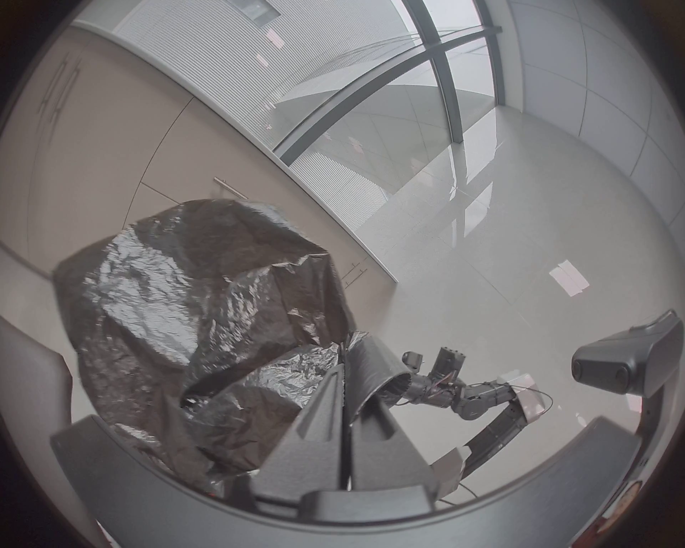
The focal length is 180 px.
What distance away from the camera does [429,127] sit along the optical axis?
1.07 meters

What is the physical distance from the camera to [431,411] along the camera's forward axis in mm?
800

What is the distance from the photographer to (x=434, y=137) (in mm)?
1151

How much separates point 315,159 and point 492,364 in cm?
143.2

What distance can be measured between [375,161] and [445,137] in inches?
29.20

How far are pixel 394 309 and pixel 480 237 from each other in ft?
2.28

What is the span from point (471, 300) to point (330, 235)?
832 millimetres

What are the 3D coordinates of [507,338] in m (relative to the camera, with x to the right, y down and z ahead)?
(0.837, 0.325, 0.721)

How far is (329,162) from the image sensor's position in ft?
3.17

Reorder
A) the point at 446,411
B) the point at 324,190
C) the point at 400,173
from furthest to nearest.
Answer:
the point at 400,173, the point at 324,190, the point at 446,411

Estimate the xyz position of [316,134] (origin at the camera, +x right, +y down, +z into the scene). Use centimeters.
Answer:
(-12.4, -65.9, 73.7)

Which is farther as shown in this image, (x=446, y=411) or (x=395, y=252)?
(x=395, y=252)

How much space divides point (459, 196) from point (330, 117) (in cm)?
97.5

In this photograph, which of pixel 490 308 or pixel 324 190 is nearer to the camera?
pixel 490 308

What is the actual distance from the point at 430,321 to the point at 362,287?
1.443 feet

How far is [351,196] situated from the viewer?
122.3cm

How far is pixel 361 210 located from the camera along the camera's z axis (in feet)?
4.47

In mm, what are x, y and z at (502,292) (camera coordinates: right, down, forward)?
(856, 93, 802)

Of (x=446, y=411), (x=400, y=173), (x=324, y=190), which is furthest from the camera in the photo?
(x=400, y=173)

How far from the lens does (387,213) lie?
138.6 centimetres

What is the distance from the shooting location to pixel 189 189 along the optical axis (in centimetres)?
33.1

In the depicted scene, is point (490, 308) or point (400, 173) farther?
point (400, 173)

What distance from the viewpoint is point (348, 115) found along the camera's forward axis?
0.81 m
